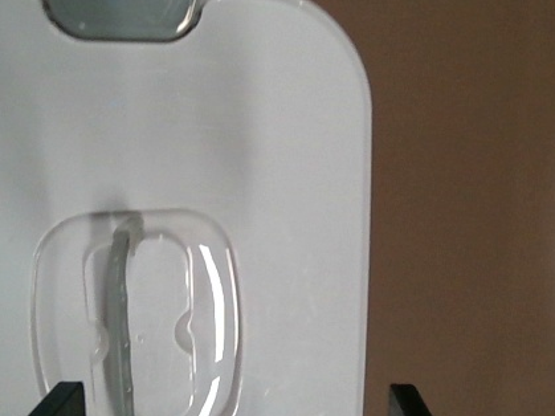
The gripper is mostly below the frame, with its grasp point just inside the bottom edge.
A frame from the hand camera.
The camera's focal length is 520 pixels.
the grey clip at 98,0 depth (millimeters): 209
the lid left/right from fingers (millimeters): left 54
end effector lateral offset to the grey clip at 98,0 (millimeters): left 60
gripper-frame up/down to the grey clip at 98,0 (millimeters): up 147
the lid depth (from camera) (millimeters): 238
